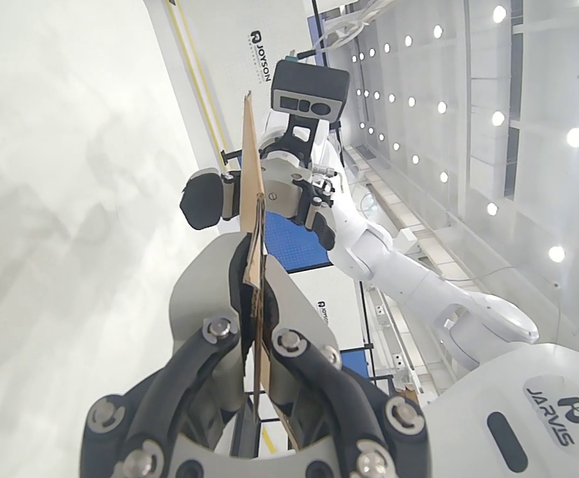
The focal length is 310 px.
### What's the depth to the point at column 303, row 454? Answer in a sentence.
It's about 2.3 inches away.

### So how far is the point at column 228, row 129 from the point at column 527, row 107? Tell me briefly.
Somewhere around 148.7 inches.

### Can you estimate how far the point at column 467, row 0 is from the point at column 204, row 198? Tell me briefly.
About 237.2 inches, straight-line.

### depth from camera for the point at column 228, row 129
Tell me briefly.
Around 116.4 inches.

